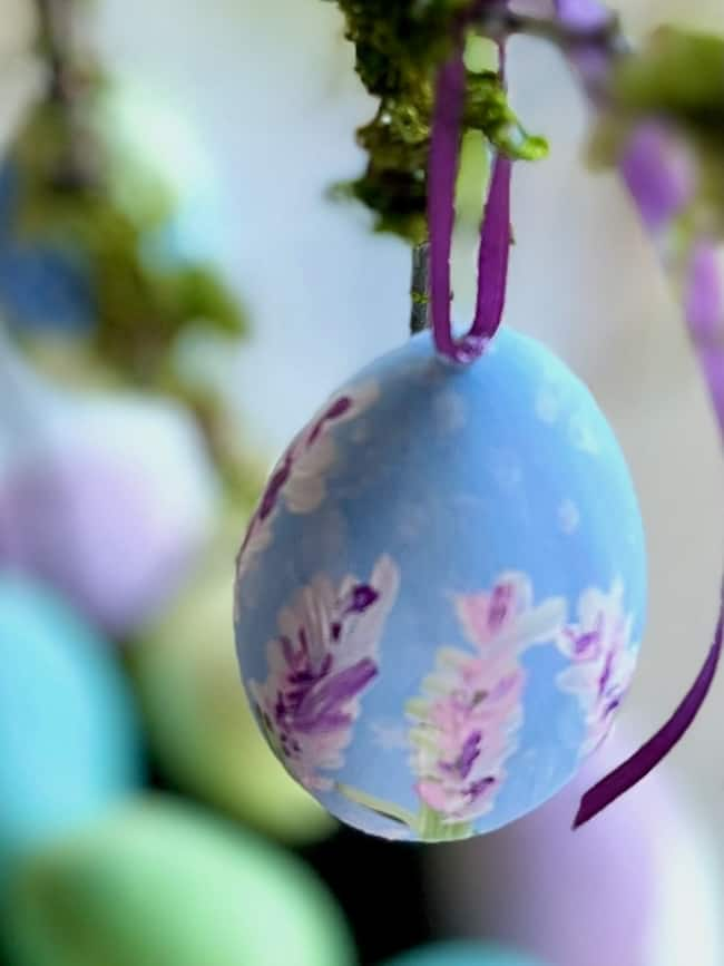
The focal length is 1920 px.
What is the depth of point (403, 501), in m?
0.220
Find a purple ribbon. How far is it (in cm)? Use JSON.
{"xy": [444, 221], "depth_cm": 20.1}
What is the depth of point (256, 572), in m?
0.233
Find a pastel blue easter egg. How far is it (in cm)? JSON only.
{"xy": [444, 593], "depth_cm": 22.0}
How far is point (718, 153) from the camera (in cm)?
16.0
